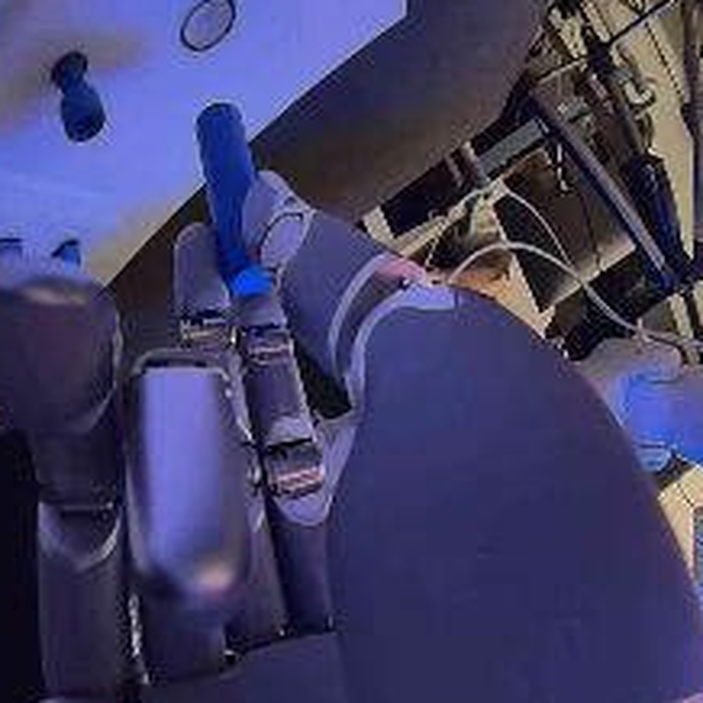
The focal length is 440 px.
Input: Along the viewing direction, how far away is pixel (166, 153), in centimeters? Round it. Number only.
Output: 19
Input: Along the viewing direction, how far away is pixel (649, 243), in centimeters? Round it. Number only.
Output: 56
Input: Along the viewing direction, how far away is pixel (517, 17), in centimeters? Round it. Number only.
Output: 30
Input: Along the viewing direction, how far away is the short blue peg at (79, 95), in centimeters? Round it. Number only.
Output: 11
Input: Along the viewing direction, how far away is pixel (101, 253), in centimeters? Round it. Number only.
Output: 22
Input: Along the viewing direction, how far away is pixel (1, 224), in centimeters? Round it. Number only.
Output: 14
